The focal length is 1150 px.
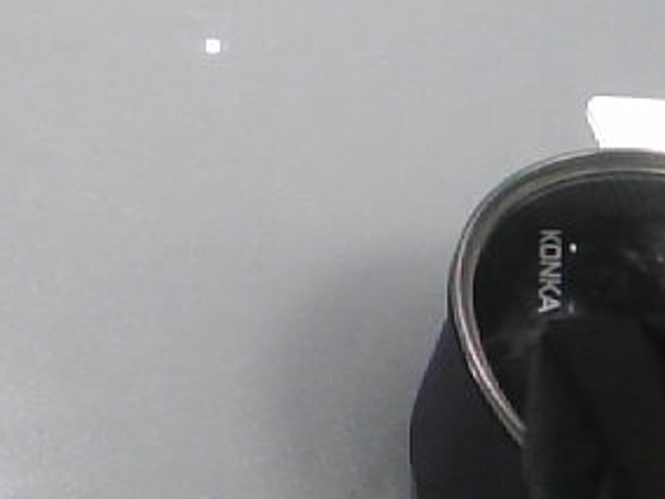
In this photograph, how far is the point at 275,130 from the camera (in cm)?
53.3

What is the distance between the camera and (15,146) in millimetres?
493

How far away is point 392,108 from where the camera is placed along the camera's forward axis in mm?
561

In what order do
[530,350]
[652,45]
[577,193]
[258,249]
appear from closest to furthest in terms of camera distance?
[530,350]
[577,193]
[258,249]
[652,45]

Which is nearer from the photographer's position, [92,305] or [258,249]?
[92,305]

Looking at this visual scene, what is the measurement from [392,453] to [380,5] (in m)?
0.286

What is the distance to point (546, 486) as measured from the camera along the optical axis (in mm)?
103

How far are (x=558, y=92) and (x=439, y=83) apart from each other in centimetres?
6.2

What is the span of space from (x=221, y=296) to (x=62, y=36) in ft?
0.595

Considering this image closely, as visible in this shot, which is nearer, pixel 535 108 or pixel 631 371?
pixel 631 371

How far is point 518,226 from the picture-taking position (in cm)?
38.4

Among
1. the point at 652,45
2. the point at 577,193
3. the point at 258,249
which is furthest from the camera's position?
the point at 652,45

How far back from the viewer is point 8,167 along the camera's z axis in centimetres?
48.3

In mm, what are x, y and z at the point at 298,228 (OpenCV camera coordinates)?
(-14, -9, 489)

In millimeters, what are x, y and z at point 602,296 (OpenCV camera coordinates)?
(80, 13, 360)

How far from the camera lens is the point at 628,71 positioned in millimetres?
622

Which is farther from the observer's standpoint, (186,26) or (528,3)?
(528,3)

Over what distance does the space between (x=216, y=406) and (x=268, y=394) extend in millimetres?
20

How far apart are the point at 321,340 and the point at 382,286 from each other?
0.041 m

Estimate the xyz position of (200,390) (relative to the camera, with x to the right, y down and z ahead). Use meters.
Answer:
(-0.048, 0.051, 0.423)

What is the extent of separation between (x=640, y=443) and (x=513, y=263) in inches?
10.95

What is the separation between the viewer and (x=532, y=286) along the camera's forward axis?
0.362m

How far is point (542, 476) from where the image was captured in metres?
0.105
